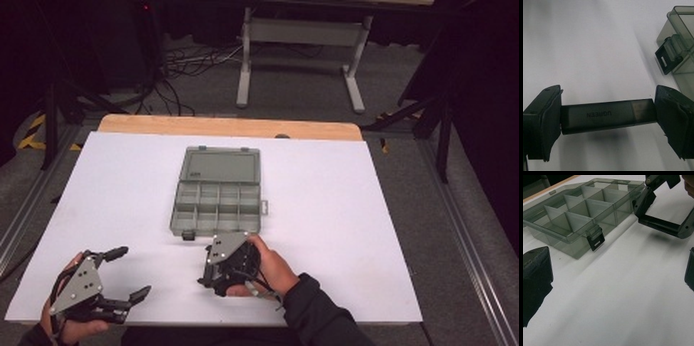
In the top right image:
Give the true size of the USB stick at (606, 116) along its longest axis. Answer: 5.4 centimeters or so.
What gripper opening do I need for the USB stick at (606, 116)? Answer: That'd be about 1.5 centimeters.
Out of the white counter at (569, 53) and the USB stick at (606, 116), which one is the farther away? Answer: the white counter
